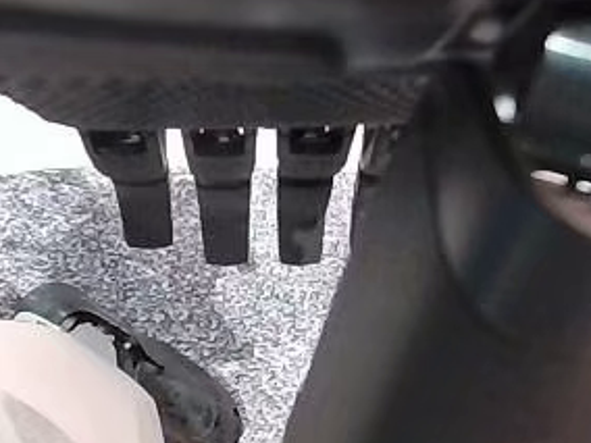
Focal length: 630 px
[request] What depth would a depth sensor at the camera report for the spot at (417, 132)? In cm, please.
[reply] ~7.0cm
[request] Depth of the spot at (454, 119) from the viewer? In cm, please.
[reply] ~6.5cm
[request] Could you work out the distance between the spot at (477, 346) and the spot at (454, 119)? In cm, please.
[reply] ~2.3cm
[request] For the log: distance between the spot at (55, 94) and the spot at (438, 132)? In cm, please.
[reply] ~4.8cm
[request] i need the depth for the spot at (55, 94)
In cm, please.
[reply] ~8.1cm
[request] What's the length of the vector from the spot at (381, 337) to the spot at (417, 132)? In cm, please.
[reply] ~2.4cm
